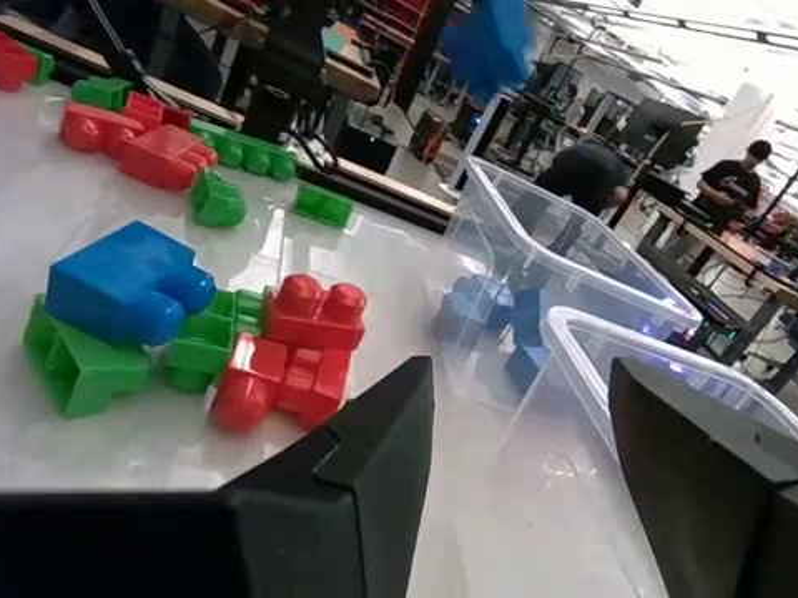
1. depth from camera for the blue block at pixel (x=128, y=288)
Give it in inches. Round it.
11 inches
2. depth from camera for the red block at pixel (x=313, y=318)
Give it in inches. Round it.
14 inches
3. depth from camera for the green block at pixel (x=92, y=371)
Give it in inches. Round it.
10 inches
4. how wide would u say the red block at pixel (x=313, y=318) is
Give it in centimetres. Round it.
4 centimetres
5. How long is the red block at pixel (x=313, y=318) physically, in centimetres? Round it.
6 centimetres
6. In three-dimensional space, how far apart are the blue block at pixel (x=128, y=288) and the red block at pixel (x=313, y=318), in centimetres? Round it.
11 centimetres
